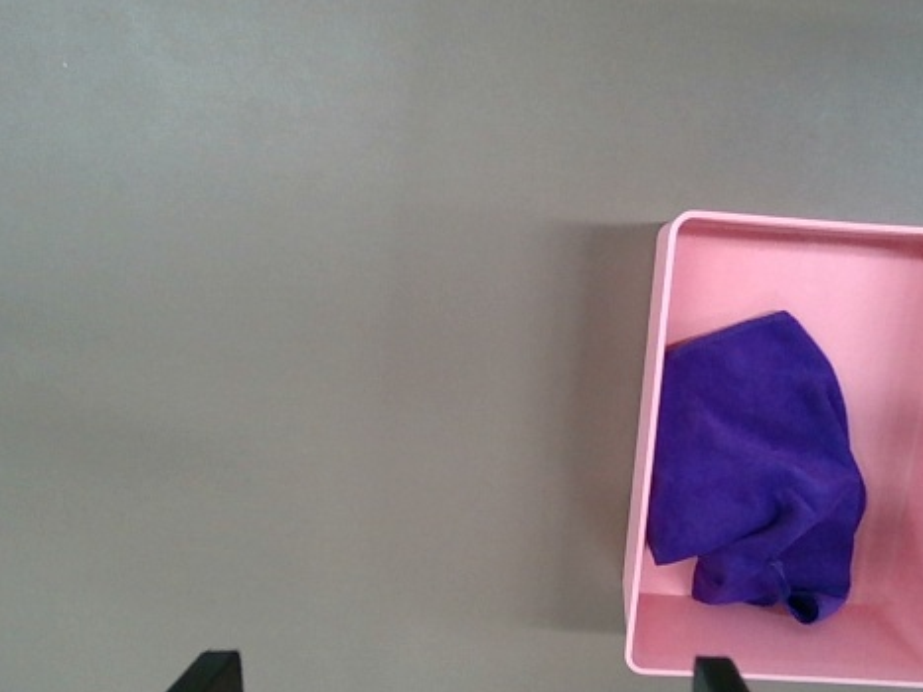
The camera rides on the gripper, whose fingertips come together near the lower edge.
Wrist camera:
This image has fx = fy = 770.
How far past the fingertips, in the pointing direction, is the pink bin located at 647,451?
354mm
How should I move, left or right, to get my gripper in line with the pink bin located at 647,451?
right
